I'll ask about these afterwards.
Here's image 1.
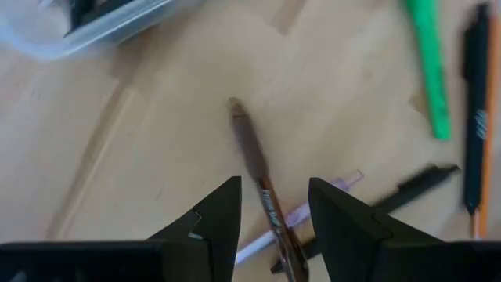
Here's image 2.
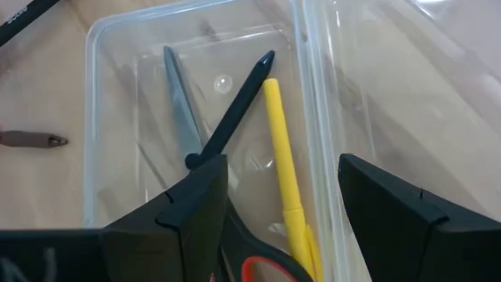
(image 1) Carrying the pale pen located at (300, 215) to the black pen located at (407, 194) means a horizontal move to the right in the frame.
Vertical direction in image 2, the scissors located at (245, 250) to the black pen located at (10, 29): up.
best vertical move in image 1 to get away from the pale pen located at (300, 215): up
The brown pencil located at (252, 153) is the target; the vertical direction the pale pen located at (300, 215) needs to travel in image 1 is up.
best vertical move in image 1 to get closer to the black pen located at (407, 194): down
